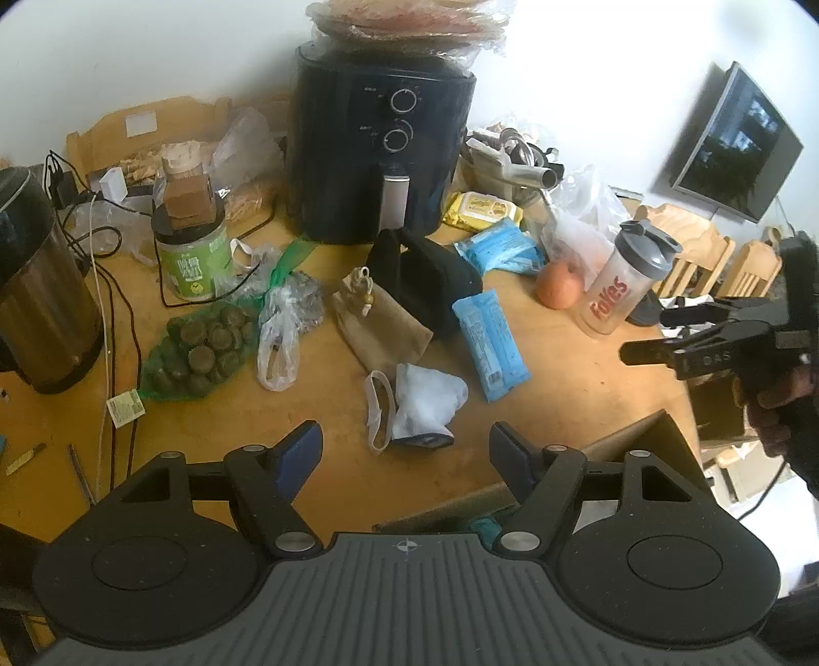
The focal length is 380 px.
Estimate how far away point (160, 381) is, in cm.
33.2
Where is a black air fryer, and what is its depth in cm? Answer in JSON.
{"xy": [376, 126], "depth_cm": 39.5}
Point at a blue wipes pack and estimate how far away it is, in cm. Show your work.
Location: (485, 327)
Opposite edges: (472, 296), (509, 389)
Apparent size = √((509 - 472)² + (389 - 296)²) = 100 px
True size ≈ 12.0 cm
Depth = focal length × true size / apparent size = 380 × 12.0 / 100 = 45.6 cm
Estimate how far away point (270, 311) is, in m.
0.418
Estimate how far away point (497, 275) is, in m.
0.572
